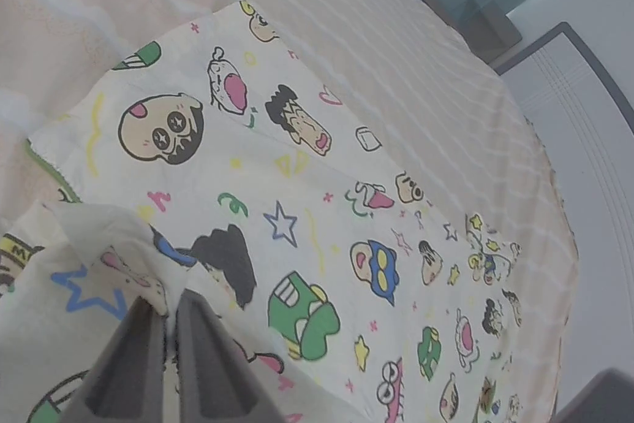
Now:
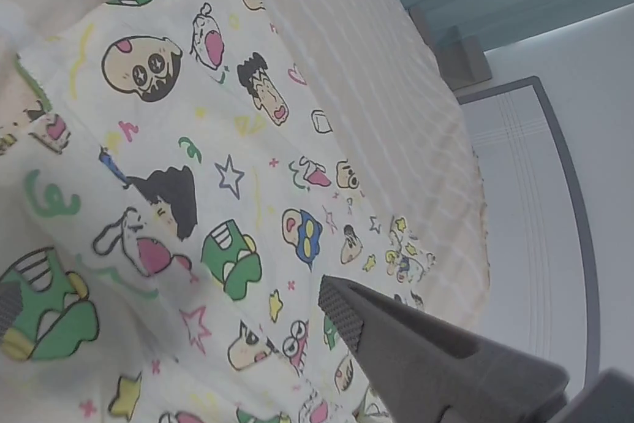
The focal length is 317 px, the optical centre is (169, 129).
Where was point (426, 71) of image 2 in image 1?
[456, 53]
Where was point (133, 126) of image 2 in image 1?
[163, 194]
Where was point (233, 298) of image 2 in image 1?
[313, 359]
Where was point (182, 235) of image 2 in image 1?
[242, 301]
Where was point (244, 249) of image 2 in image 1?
[314, 301]
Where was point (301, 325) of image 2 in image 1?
[393, 366]
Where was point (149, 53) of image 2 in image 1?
[167, 113]
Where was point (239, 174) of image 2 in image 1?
[291, 219]
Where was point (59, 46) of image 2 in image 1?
[71, 128]
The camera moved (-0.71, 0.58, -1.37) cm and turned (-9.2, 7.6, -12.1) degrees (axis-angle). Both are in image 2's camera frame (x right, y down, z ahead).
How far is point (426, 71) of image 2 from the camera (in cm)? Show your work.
Match in image 1: (456, 53)
Lens distortion: too large to triangulate
Estimated depth ≈ 76.6 cm
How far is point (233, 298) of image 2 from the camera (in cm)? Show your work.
Match in image 1: (313, 359)
Lens distortion: too large to triangulate
Estimated depth ≈ 17.8 cm
